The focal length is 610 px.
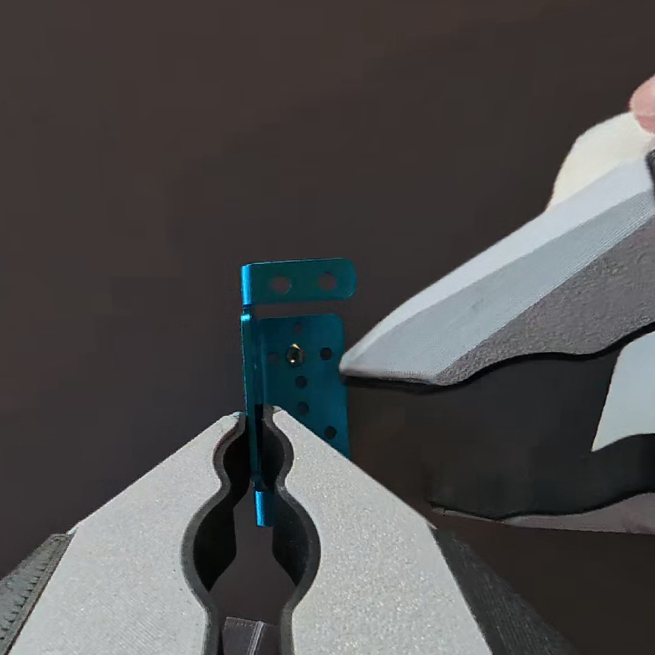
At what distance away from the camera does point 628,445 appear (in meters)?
0.138

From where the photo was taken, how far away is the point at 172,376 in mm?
172

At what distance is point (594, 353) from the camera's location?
113 millimetres

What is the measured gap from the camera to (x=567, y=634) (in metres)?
0.165

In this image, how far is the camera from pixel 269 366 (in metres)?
0.161

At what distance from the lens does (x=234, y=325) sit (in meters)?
0.175

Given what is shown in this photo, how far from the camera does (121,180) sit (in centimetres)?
18.1

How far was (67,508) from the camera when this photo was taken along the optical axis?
0.163m

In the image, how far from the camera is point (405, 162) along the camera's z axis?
0.186 m
